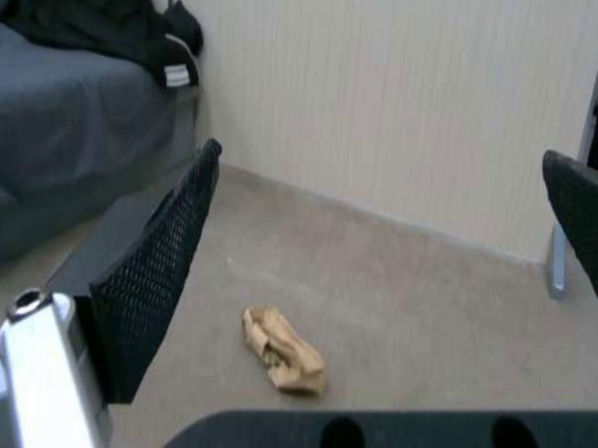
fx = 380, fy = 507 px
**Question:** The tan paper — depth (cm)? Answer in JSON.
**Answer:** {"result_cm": 63.8}

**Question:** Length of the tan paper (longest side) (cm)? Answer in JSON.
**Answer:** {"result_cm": 18.4}

